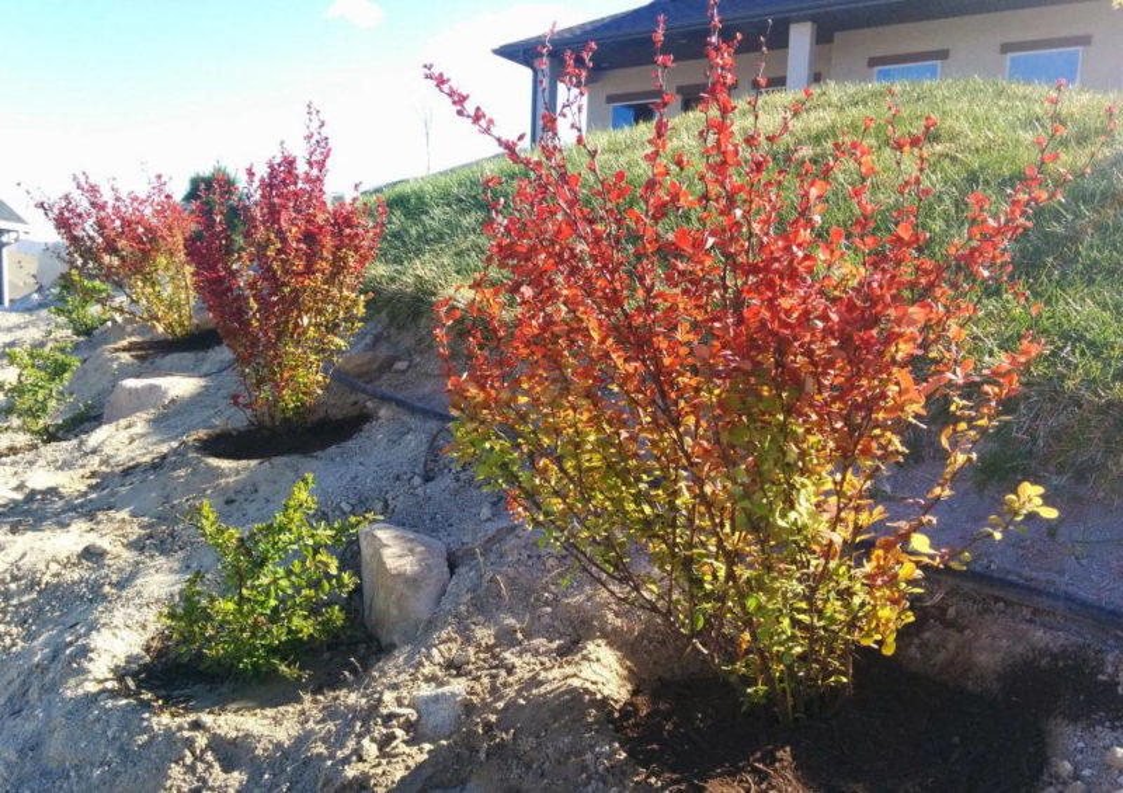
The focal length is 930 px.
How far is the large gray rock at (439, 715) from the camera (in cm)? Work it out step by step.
Opposite edges: (411, 703), (465, 703)
Physical size ≈ 17.1 cm
Size in the image = 465 - 411 = 54 px
Distance from the camera = focal length × physical size / size in the image = 930 × 17.1 / 54 = 294.5 cm
